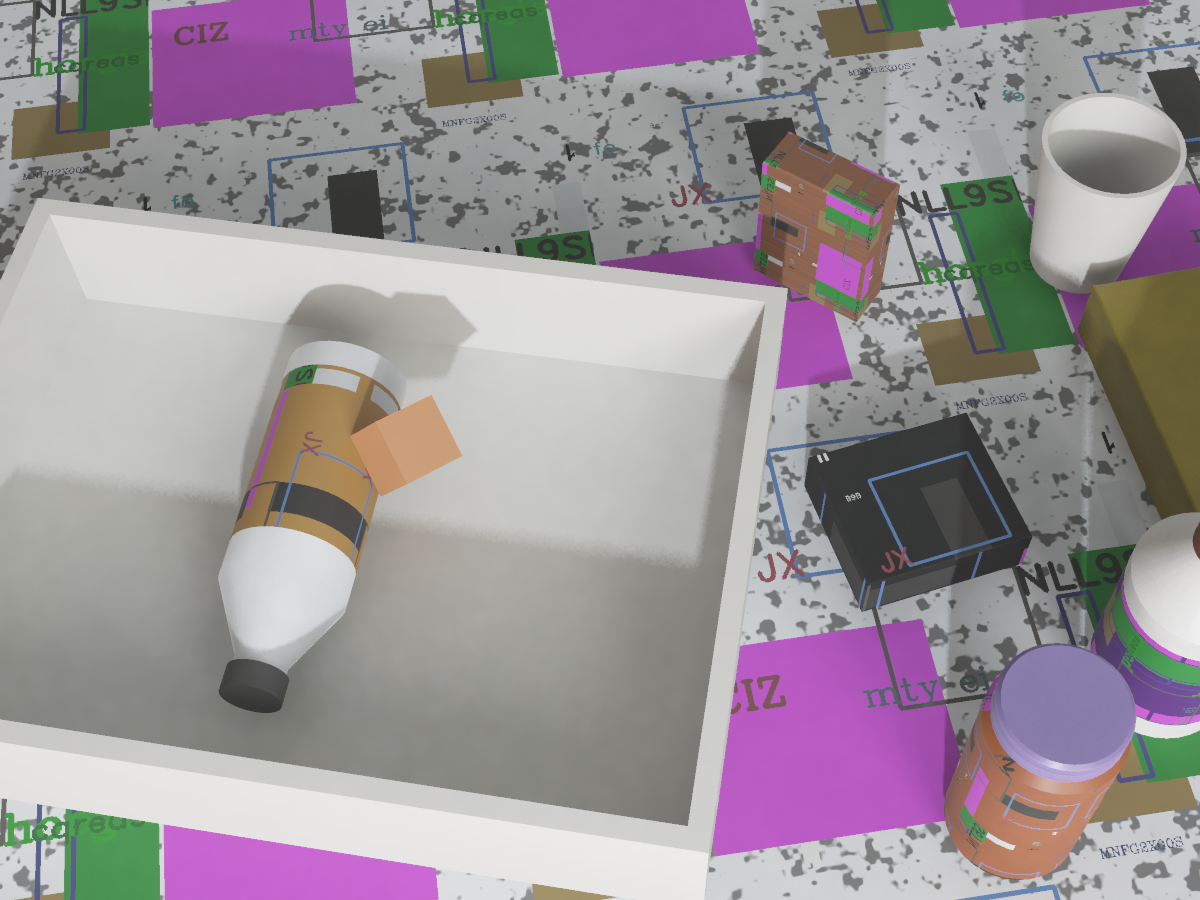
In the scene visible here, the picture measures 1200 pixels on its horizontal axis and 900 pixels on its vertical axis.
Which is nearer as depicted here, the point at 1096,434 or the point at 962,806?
the point at 962,806

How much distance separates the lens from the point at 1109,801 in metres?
0.798

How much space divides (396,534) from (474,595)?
5.5cm

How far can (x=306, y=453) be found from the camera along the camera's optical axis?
832 mm

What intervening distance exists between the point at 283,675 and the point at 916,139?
0.499m

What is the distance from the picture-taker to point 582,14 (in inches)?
42.82

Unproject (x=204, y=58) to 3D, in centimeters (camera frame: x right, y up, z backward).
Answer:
(-24.7, 24.5, -107.3)

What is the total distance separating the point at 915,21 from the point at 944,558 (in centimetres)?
40.4

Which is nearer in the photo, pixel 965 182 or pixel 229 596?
pixel 229 596

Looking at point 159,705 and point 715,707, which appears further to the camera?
point 159,705

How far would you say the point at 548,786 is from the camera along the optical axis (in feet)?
2.637

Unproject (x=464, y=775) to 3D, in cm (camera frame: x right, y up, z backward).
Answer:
(-6.4, -15.3, -80.8)

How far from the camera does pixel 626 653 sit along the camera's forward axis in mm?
841

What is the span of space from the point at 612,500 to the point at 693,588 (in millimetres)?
66

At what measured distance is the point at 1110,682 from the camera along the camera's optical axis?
690 mm

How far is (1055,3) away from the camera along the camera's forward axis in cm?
108.5

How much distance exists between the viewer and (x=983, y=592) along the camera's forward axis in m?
0.858
